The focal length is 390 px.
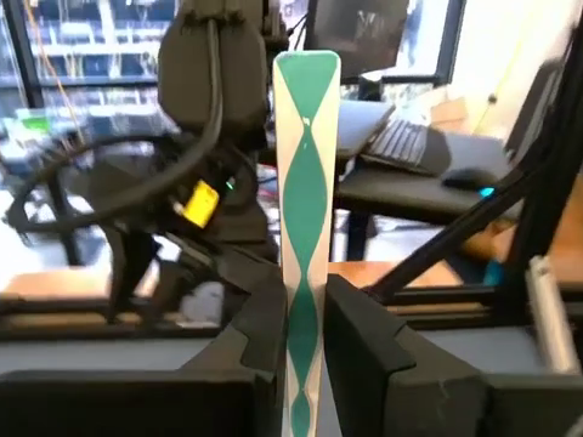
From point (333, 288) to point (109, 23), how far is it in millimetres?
3363

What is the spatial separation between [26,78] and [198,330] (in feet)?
10.359

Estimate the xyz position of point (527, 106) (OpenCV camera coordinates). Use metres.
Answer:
(0.754, -0.360, 1.307)

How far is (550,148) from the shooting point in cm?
44.9

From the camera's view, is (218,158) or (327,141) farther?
(218,158)

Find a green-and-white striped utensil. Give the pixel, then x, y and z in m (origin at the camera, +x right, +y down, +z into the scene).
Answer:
(306, 208), at (0.003, -0.002, 0.095)

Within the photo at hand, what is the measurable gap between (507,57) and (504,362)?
2955 millimetres

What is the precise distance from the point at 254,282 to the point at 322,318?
0.498 feet

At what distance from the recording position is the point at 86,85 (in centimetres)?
292.1

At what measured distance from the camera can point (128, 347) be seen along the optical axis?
0.475m

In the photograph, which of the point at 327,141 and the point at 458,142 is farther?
the point at 458,142

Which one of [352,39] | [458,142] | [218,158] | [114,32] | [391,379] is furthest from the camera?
[114,32]

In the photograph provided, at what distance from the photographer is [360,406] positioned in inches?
2.95

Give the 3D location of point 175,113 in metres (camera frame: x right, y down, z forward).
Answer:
(-0.063, -0.057, 0.211)

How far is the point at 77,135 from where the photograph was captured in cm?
194.4

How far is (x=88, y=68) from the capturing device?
9.430 ft

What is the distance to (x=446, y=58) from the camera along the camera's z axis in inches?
124.30

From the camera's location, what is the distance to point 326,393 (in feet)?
1.422
